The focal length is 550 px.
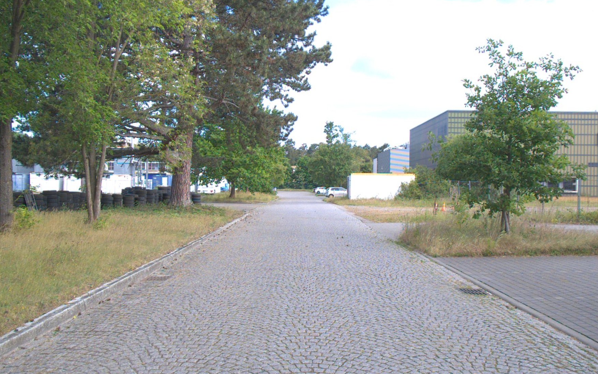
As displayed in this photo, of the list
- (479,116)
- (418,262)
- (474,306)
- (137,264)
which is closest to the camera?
(474,306)

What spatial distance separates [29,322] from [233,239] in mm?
11179

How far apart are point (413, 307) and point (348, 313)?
1095mm

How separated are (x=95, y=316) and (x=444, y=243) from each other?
9439 mm

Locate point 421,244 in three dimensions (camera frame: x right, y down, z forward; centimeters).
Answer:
(337, 150, 1518)

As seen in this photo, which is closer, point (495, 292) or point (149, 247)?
point (495, 292)

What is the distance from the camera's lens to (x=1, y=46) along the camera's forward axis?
40.3 ft

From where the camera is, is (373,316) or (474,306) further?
(474,306)

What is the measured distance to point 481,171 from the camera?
15.0 meters

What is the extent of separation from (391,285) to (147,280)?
170 inches

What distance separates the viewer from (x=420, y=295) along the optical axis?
8496mm

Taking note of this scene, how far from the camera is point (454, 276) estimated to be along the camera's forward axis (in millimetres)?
10895

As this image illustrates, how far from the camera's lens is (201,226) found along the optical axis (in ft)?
61.1

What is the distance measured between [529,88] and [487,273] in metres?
6.24

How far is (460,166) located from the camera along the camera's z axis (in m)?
15.4

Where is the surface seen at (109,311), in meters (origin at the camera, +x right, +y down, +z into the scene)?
(-2.51, 1.57, 7.26)

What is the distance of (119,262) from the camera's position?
9.81 meters

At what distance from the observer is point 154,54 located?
48.4ft

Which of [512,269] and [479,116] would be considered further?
[479,116]

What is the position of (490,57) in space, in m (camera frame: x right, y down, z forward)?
(5.52, -3.55, 15.85)

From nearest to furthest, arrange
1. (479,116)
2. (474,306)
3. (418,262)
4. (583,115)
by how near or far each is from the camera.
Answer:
(474,306)
(418,262)
(479,116)
(583,115)

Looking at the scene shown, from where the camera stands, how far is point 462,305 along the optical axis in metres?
7.70

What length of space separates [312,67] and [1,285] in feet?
75.1
